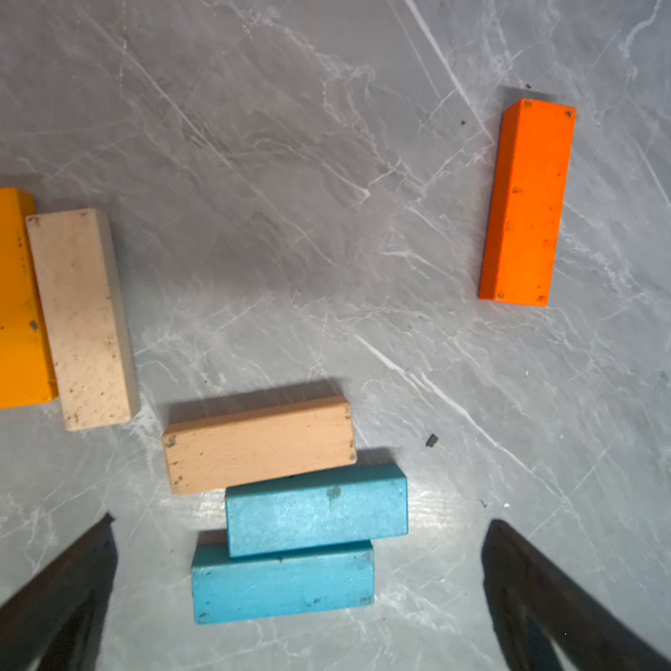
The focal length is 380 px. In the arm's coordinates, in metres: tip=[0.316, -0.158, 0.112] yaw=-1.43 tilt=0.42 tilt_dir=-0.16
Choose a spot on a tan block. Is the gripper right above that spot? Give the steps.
Tan block: pixel (259, 445)
Going straight down, the gripper lands at: (280, 431)
Offset right in the picture ~ -0.010 m
Offset up in the picture ~ -0.006 m
Picture right, in the arm's axes = (cos(yaw), sin(yaw)) = (cos(-1.43), sin(-1.43)) = (0.140, -0.990)
Picture up, in the arm's axes = (-sin(yaw), cos(yaw)) = (0.990, 0.140)
Move = offset right * picture right + offset up * picture up = -0.010 * (0.140, -0.990) + (-0.006) * (0.990, 0.140) = (-0.007, 0.009) m
Target = tip + move = (0.316, -0.158) + (-0.007, 0.009) = (0.309, -0.149) m
Length of the move = sqrt((-0.007)**2 + 0.009**2) = 0.011 m
Lined up (within 0.02 m)? 0.011 < 0.02, so yes
